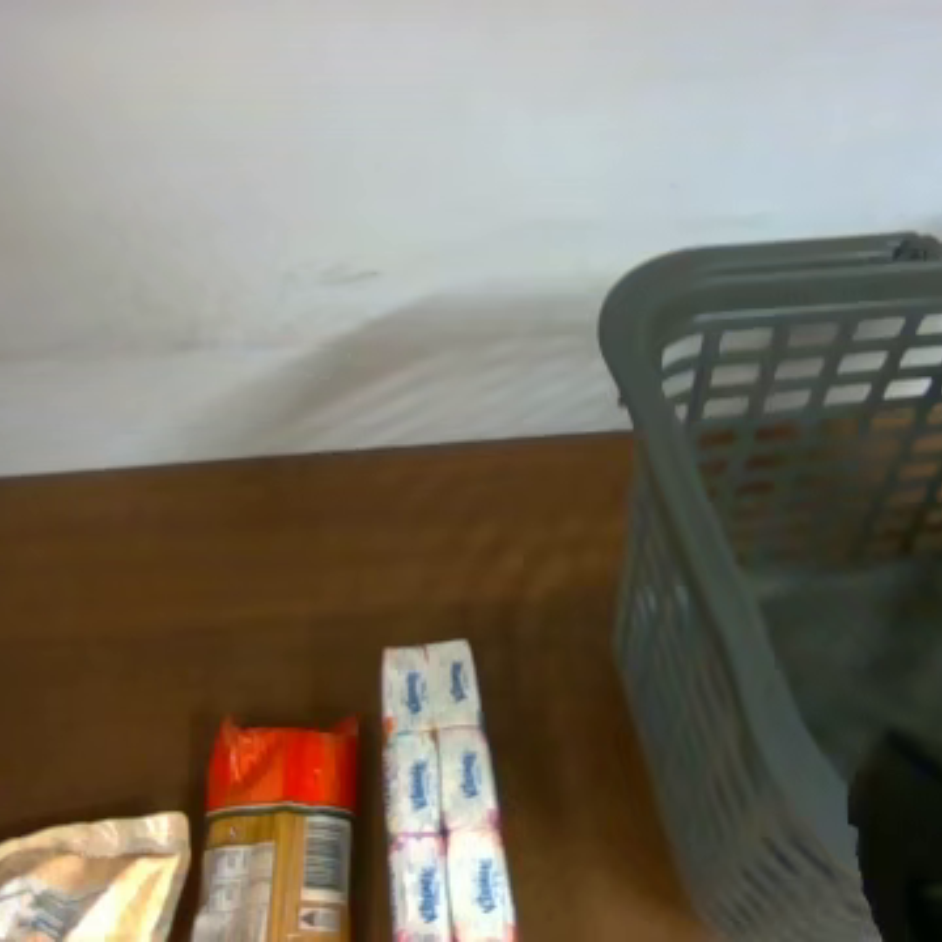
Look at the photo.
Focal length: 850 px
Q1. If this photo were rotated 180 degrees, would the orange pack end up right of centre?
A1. yes

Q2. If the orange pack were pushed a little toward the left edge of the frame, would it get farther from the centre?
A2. yes

